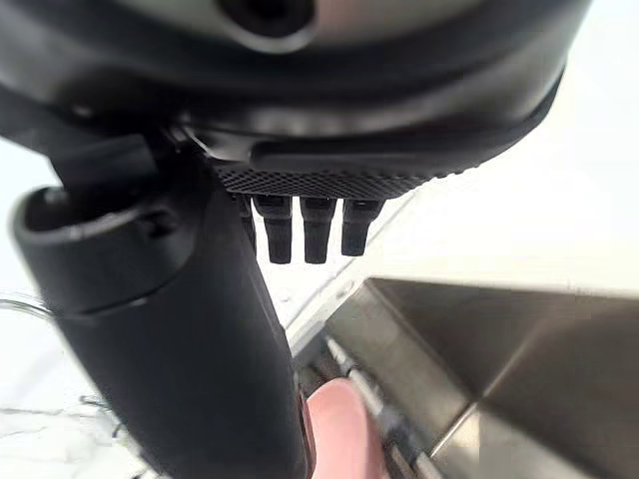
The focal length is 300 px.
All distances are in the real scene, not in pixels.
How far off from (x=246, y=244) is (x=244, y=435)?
1.59 inches

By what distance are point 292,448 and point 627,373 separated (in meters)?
0.175

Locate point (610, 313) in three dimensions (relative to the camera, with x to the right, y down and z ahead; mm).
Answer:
(168, 36, 173)

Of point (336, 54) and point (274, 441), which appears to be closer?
point (336, 54)

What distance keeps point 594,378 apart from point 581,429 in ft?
0.122

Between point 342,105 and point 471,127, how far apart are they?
0.024 metres

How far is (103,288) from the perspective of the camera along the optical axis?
0.044 m

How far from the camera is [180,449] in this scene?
5.9cm

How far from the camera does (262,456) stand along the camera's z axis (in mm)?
69

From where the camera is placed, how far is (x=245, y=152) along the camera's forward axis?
5.5 cm

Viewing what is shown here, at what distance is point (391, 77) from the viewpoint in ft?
0.142

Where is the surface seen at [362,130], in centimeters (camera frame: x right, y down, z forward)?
(0.7, -2.1, 5.1)

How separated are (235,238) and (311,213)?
8.5 cm

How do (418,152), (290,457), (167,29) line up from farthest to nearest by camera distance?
1. (290,457)
2. (418,152)
3. (167,29)

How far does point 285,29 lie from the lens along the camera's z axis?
0.122 ft

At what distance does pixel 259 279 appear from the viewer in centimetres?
6.7

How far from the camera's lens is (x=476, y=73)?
0.146 ft

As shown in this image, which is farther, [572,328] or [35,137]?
[572,328]

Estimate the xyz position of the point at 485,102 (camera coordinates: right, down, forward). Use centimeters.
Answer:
(2.7, -2.4, 4.9)

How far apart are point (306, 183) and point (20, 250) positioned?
5.4cm

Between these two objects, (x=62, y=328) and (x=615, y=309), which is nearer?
(x=62, y=328)

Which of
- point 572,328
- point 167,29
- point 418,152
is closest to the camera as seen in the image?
point 167,29

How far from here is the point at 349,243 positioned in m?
0.172
